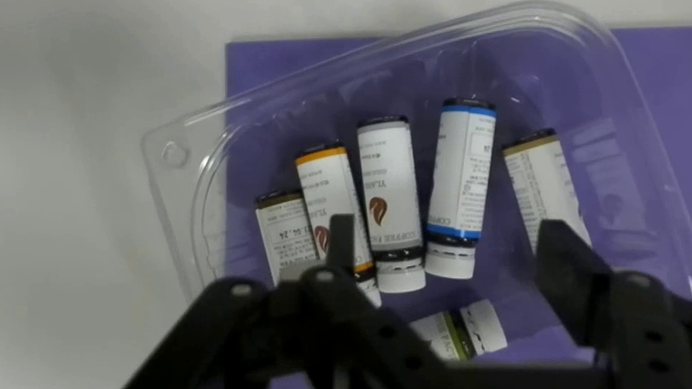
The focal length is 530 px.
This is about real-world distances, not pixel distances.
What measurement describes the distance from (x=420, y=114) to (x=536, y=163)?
0.194ft

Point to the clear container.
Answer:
[174,154]

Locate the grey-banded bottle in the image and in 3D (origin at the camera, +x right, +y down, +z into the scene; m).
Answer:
(394, 163), at (0.021, -0.014, 0.229)

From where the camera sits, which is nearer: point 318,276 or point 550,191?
point 318,276

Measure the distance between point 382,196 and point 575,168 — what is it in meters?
0.090

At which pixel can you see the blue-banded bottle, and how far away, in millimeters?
(461,169), 226 millimeters

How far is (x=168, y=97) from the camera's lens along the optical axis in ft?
0.899

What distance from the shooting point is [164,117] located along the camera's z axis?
0.275m

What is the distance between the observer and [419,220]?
234 mm

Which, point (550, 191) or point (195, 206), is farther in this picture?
point (195, 206)

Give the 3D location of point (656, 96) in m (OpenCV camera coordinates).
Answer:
(0.139, -0.044, 0.235)

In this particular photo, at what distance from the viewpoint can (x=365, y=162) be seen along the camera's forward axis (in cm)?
23.2

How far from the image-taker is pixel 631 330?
97 mm

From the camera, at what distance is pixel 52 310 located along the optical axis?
0.285m

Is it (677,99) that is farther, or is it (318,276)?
(677,99)

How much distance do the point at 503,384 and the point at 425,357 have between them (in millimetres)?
15

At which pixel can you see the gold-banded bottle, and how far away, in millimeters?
(540, 178), 222 millimeters

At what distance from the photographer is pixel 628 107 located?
0.774 feet

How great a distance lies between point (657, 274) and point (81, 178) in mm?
287

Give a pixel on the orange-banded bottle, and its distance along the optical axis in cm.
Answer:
[326,192], 23.3 cm

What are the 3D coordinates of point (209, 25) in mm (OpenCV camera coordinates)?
(-70, -87, 271)

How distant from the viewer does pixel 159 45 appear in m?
0.275
